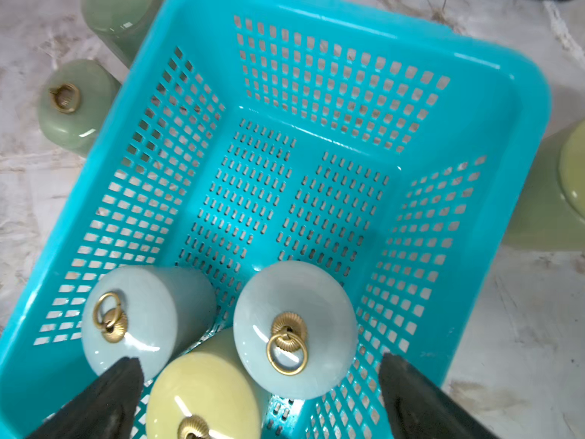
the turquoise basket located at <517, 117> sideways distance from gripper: 14 centimetres right
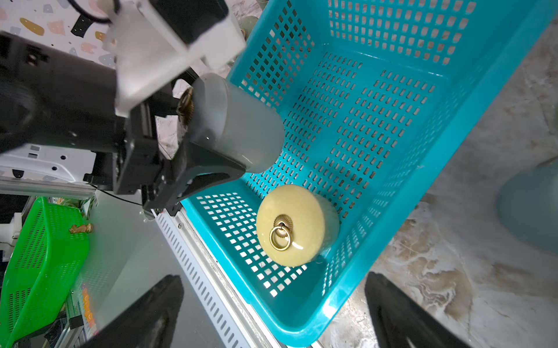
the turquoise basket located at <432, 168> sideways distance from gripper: 11 centimetres right
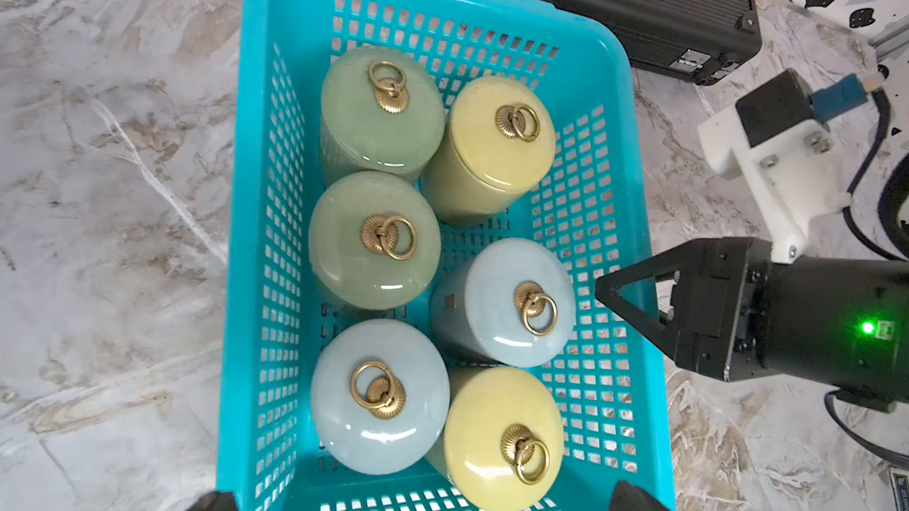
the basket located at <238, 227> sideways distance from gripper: 9 centimetres left
